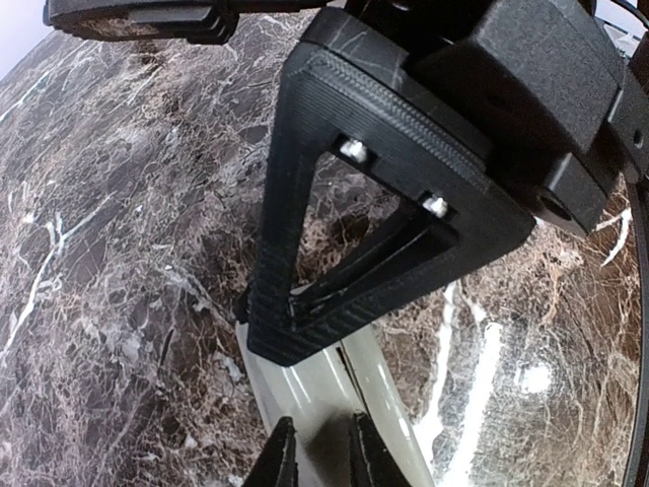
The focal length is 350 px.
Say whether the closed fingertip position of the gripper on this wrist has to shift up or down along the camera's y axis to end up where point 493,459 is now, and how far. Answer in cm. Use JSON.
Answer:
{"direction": "down", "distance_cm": 3.2}

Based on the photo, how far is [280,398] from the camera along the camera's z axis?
0.337 feet

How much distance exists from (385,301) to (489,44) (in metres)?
0.064

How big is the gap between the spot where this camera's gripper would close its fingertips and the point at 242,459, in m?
0.051

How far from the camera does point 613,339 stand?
12.4cm

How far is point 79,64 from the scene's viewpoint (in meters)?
0.279

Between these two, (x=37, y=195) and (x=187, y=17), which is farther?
(x=37, y=195)

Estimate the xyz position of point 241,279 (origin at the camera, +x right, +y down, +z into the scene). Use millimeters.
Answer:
(-33, 16, 154)

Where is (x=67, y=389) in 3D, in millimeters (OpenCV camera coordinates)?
(-124, 72, 132)

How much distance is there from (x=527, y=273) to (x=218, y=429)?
0.155 metres

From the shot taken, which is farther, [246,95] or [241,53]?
[241,53]

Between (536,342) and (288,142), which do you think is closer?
(288,142)

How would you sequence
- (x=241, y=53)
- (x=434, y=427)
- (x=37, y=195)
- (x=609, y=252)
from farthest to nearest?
(x=241, y=53) → (x=37, y=195) → (x=609, y=252) → (x=434, y=427)

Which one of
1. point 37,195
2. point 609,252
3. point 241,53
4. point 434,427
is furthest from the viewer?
point 241,53

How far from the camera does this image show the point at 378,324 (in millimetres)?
141

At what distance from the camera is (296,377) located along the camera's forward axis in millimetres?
106

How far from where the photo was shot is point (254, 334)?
3.69 inches

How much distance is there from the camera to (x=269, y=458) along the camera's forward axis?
6.9 cm

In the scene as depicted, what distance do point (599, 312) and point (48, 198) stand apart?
1.111ft

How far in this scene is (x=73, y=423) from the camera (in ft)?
0.409

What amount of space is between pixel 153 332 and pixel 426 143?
14.0 centimetres

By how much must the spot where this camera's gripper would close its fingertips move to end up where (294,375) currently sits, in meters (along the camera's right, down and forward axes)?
(-0.009, -0.012, 0.013)

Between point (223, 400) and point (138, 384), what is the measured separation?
4.2 cm

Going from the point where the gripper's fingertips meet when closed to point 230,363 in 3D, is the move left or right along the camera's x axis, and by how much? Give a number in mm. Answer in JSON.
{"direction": "left", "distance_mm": 38}

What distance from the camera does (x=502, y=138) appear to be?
61mm

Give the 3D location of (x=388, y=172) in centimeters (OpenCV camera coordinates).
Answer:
(1.4, -1.4, 6.7)

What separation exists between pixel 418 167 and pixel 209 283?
11.8 centimetres
